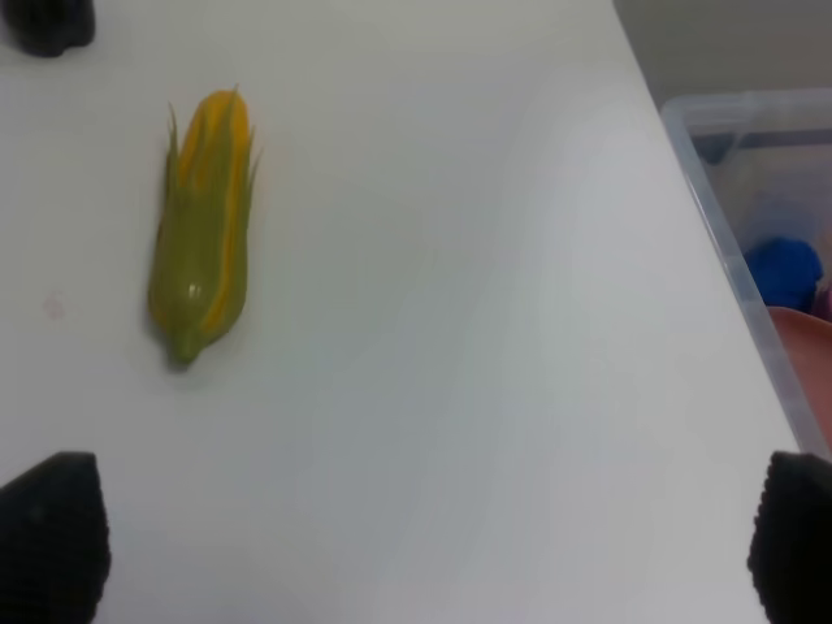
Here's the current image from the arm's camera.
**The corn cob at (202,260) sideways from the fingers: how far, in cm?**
left 11.5

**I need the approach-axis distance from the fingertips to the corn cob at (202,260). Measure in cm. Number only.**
29.5

